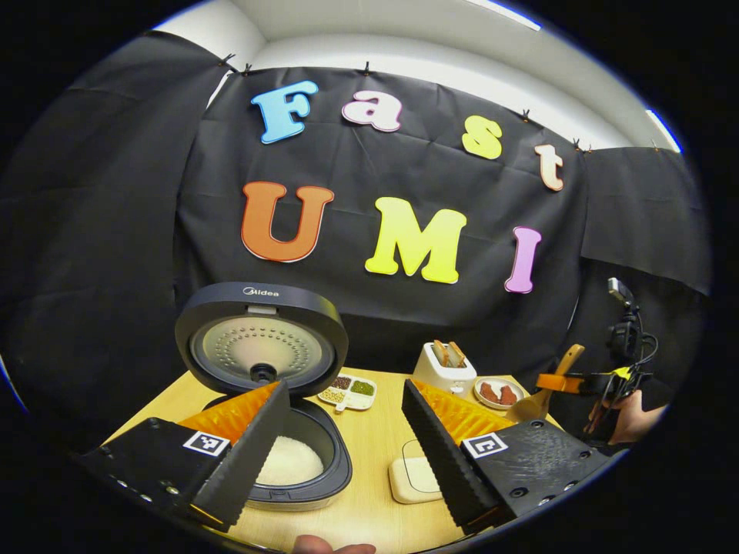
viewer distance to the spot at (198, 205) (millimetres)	679
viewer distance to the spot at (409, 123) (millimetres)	757
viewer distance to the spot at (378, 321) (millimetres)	816
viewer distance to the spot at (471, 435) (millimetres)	75
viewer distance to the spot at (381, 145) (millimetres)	758
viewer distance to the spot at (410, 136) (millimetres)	766
